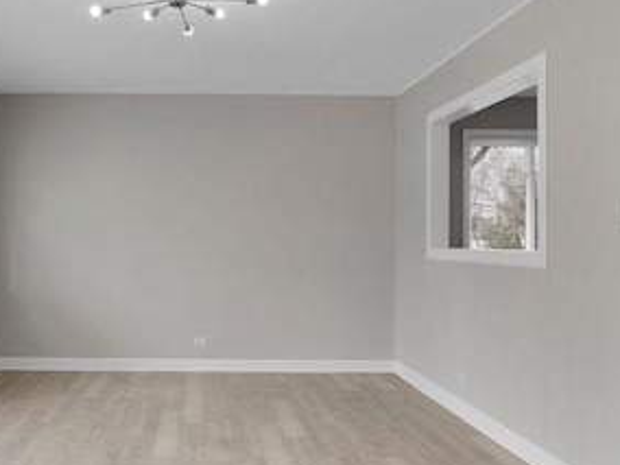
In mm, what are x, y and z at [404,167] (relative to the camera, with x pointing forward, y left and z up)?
(6639, -814, 585)

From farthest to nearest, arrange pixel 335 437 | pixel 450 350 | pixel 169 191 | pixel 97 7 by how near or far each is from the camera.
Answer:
pixel 169 191 → pixel 450 350 → pixel 335 437 → pixel 97 7

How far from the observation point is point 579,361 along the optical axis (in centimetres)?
370

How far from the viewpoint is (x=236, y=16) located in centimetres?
438

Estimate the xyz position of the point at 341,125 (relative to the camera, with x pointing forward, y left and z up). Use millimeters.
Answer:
(6764, -261, 990)

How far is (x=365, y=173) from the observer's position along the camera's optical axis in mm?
6796

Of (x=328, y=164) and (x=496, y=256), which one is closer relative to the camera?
(x=496, y=256)

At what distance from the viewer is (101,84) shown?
6075 millimetres

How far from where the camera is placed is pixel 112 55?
16.9ft

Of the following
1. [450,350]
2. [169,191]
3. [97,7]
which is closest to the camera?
[97,7]

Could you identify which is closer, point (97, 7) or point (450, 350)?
point (97, 7)

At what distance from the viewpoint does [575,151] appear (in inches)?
149

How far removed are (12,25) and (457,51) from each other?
121 inches

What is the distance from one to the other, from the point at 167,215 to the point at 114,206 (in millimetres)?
493

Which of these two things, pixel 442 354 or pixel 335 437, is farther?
pixel 442 354

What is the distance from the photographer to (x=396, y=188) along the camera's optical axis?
6820 mm

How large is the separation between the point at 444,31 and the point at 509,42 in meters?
0.47

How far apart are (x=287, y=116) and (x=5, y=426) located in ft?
12.2

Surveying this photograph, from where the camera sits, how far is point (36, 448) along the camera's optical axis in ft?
12.8

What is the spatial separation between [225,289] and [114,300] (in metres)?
1.04

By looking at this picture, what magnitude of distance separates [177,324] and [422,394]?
2.22 metres

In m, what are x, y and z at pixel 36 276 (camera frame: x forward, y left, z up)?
(6.28, 2.54, -0.40)

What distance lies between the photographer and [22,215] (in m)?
6.27
